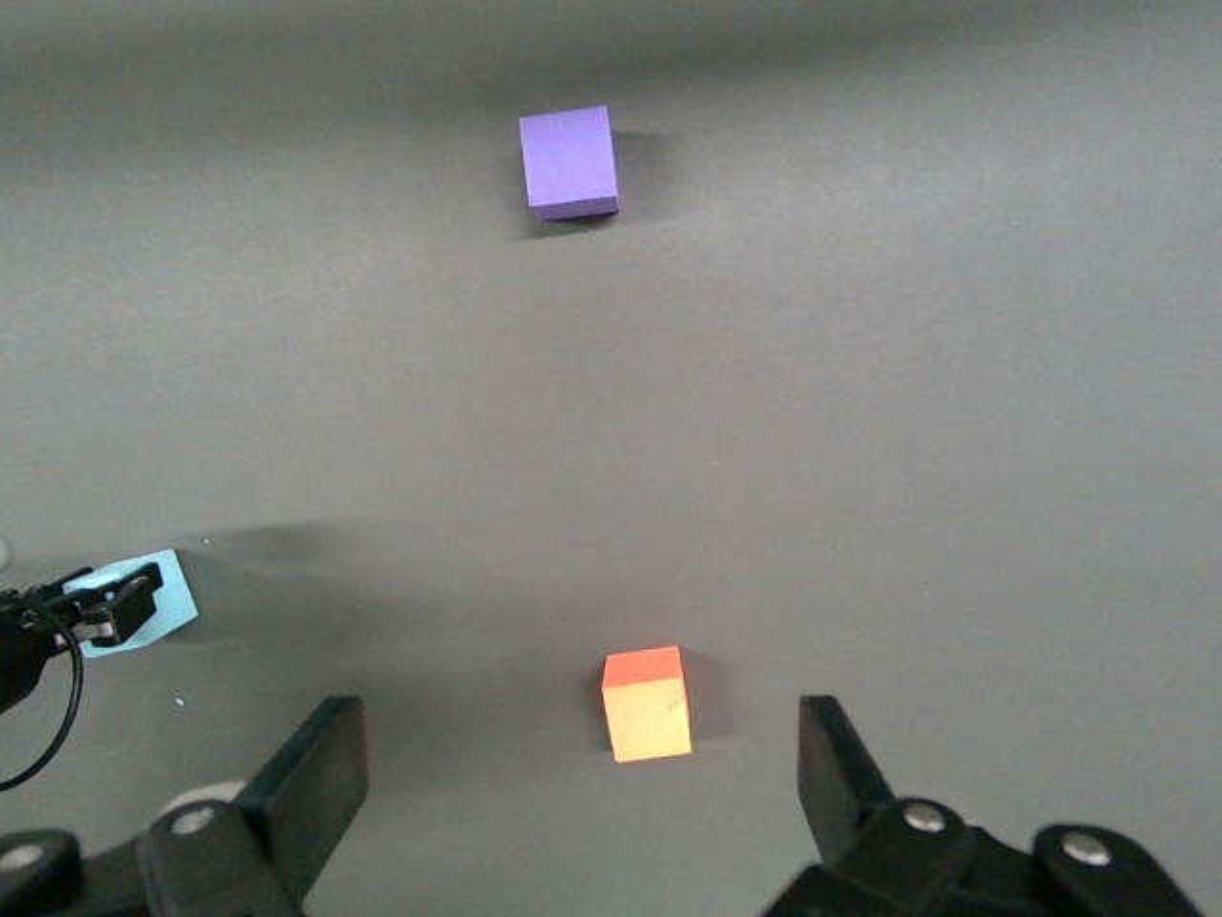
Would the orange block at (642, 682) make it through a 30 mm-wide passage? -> No.
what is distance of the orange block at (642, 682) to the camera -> The image puts the orange block at (642, 682) at a depth of 563 mm.
